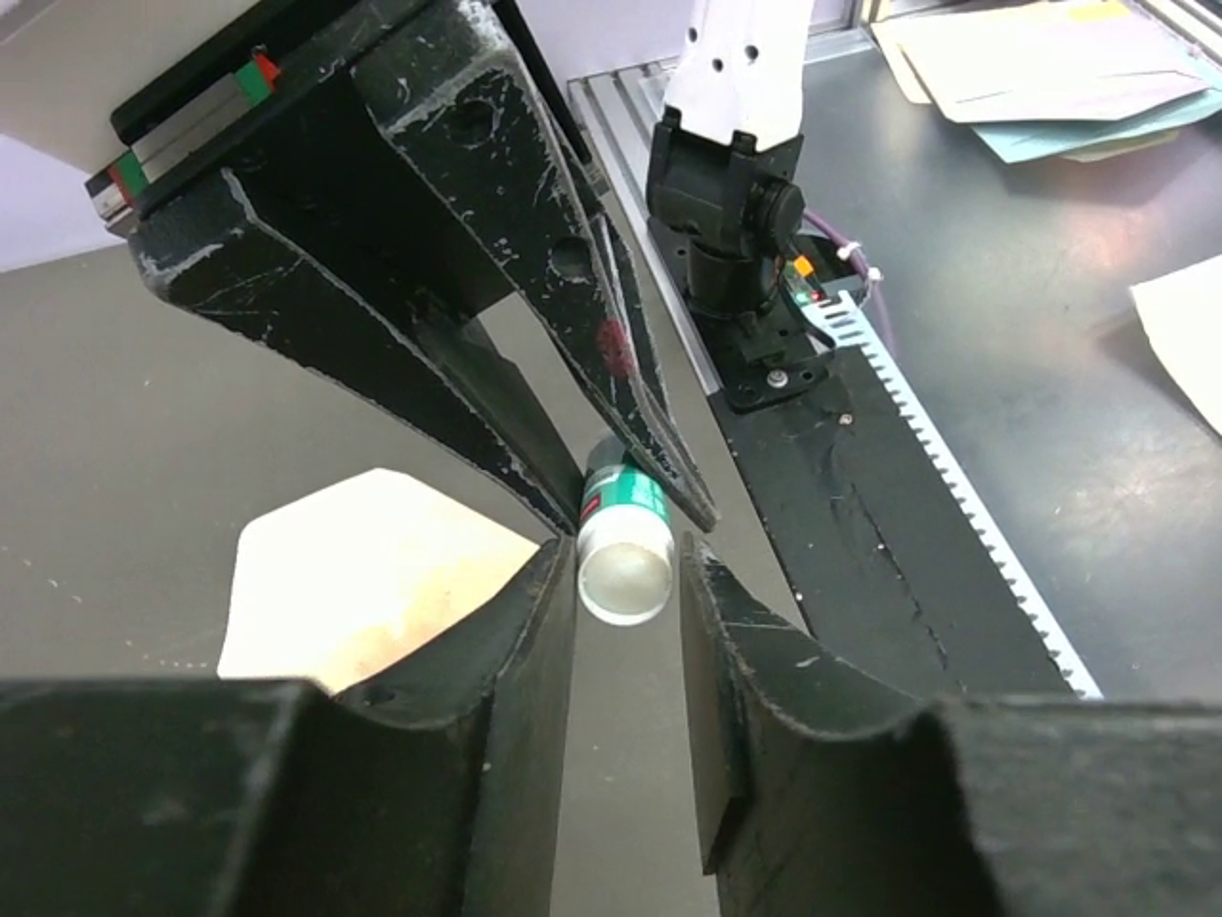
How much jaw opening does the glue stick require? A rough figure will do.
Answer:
18 millimetres
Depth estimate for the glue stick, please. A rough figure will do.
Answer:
138 millimetres
